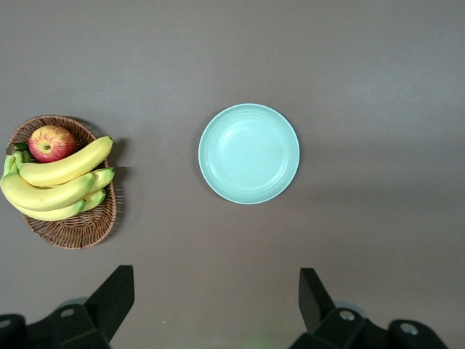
Prompt: Relative to my fingertips, how far to the side is the plate @ 249,153?
Response: Right 3.9 cm

Prompt: fingertips to the plate @ 249,153, forward component along the tool axis only?
Response: 41.5 cm

Prompt: Along the gripper frame's vertical axis, how far is the plate @ 249,153 from where the gripper points?
Response: Up 7.6 cm

